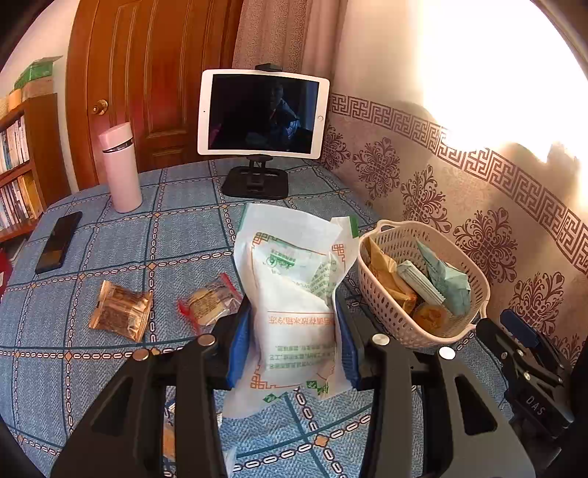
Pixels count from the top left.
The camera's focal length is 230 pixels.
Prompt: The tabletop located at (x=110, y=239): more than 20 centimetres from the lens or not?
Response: Yes

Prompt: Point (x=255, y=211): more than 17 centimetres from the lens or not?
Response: No

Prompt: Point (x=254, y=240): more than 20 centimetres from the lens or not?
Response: No

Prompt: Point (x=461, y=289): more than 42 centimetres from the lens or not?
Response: No

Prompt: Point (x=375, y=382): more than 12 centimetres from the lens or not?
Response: No

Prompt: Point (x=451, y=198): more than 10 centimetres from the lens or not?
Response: Yes

